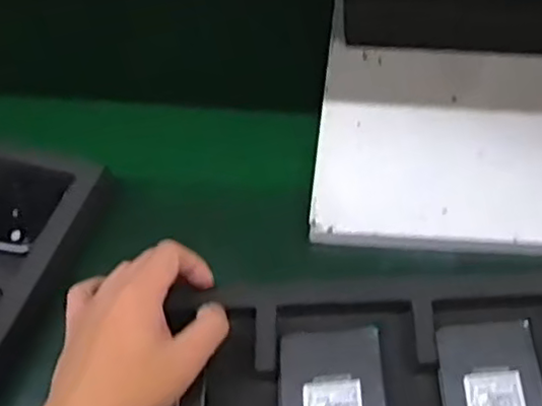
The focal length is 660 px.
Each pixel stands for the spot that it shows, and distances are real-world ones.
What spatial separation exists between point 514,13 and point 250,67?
12.88 inches

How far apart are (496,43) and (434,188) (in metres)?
0.190

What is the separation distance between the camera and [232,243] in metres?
0.537

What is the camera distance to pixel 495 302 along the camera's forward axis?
1.569 ft

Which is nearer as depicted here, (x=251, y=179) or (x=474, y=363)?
(x=474, y=363)

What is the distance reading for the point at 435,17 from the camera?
0.658 meters

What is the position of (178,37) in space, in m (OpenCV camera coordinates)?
(-0.106, -0.195, 0.814)

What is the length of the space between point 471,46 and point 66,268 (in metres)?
0.433

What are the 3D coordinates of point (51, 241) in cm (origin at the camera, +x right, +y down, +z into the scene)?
(-17.6, 3.2, 57.4)

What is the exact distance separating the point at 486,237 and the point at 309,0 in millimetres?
403

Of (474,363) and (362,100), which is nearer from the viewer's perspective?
(474,363)

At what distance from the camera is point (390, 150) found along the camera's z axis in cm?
60.0

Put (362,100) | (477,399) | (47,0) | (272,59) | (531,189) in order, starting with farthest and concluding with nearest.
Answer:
1. (272,59)
2. (47,0)
3. (362,100)
4. (531,189)
5. (477,399)

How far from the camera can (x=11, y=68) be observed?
2.433ft

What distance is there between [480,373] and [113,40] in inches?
22.07

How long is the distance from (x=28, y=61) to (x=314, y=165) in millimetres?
347

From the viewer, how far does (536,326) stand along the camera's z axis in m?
0.464

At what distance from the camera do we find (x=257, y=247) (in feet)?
1.754

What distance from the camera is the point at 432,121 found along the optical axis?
0.609 metres

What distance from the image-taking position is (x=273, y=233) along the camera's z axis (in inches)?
21.59

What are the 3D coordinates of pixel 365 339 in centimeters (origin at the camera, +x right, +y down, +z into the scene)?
(6.9, 9.9, 47.4)

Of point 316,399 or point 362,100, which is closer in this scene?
point 316,399

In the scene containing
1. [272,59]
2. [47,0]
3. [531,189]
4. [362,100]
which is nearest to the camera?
[531,189]
